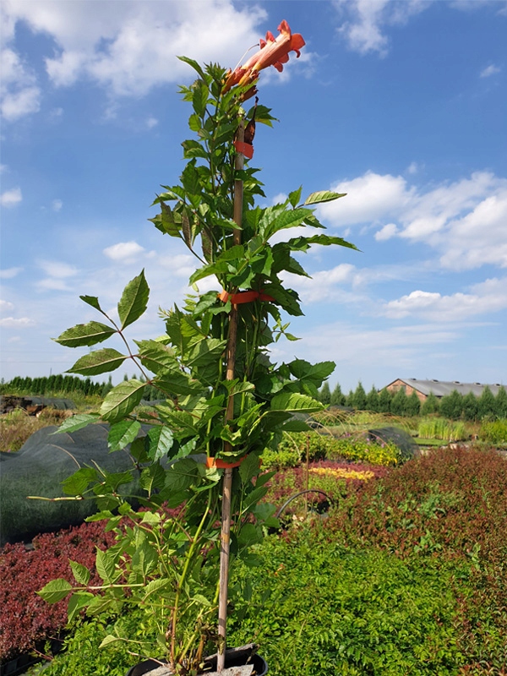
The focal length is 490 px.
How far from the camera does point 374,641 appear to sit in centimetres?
266

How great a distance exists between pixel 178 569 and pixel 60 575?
266 cm

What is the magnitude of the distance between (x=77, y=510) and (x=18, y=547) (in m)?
0.77

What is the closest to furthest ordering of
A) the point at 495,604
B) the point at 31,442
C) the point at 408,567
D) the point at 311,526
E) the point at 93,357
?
the point at 93,357 → the point at 495,604 → the point at 408,567 → the point at 311,526 → the point at 31,442

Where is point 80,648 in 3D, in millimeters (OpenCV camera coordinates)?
(-952, 1711, 2682)

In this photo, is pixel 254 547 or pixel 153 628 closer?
pixel 153 628

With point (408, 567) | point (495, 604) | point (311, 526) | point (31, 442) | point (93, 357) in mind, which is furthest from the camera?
point (31, 442)

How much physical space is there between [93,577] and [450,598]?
98.3 inches

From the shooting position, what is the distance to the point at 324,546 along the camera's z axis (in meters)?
4.11

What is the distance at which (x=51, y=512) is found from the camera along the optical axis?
4676mm

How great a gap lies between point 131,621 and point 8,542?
7.05ft

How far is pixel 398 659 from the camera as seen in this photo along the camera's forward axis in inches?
99.7

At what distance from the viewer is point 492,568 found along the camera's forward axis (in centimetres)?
351

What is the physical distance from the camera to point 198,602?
4.51ft

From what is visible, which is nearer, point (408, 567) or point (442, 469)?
point (408, 567)

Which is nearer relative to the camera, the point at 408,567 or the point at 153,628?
the point at 153,628

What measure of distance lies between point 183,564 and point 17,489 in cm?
378

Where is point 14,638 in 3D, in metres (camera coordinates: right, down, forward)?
(-1.46, 1.84, 2.98)

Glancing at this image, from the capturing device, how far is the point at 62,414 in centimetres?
1226

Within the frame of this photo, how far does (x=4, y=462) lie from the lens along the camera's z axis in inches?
191

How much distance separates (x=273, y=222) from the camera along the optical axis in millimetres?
1309

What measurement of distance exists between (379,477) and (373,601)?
11.8 ft

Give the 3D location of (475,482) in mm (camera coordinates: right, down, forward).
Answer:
(2859, 1857, 6273)
